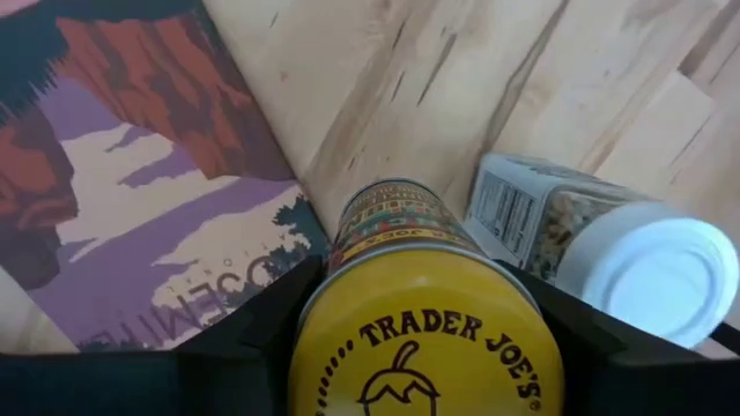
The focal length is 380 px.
How far is the surface at 690,243 from me, looking through this camera (centimeters)? No need to be exact.

around 10 cm

Please report how much more distance separates the camera from the surface at 508,138 than from the surface at 540,399. (in centimeters) No need to be exact.

around 13 cm

how far away is the surface at 95,290 from the camera in this shot
(in centimeters) No need to be exact.

around 20 cm

Find out if the surface at 601,84 is farther than 30 cm from the camera
Yes or no?

no

Is it the surface at 547,275 or the surface at 51,153 that's closer to the camera?

the surface at 547,275

What's the straight distance from the surface at 547,275 over to the surface at 540,399 (centimeters)? No need to be exact.

around 6 cm

